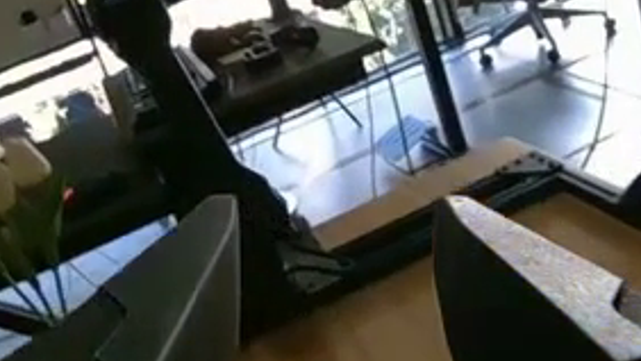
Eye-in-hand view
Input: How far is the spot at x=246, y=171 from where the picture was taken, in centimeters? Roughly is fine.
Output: Depth: 81 centimeters.
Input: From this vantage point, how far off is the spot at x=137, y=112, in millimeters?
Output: That's 1172 millimeters.
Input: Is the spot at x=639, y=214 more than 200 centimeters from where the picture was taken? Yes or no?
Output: No
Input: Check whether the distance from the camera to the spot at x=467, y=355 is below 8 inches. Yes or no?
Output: Yes
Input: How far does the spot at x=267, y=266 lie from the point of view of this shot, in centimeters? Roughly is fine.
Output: The camera is 83 centimeters from the spot at x=267, y=266.
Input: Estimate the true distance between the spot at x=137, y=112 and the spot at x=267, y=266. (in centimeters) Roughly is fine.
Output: roughly 46 centimeters
